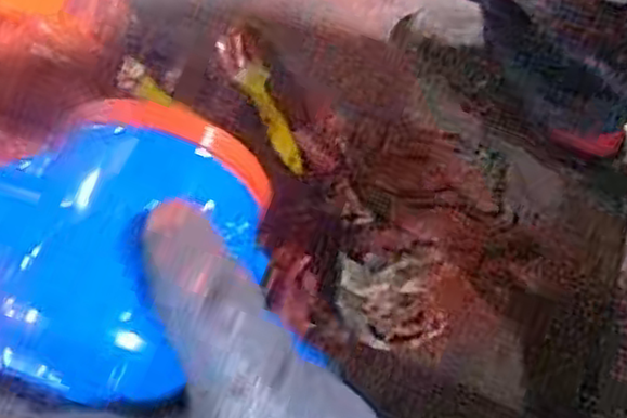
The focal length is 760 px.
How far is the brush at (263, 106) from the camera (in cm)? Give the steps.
Edge pixels: (220, 38), (305, 175)
Real size parallel to the image plane ≈ 15.9 cm
Apparent size = √((305 - 220)² + (175 - 38)²) = 161 px
Distance = focal length × real size / apparent size = 760 × 15.9 / 161 = 75.1 cm
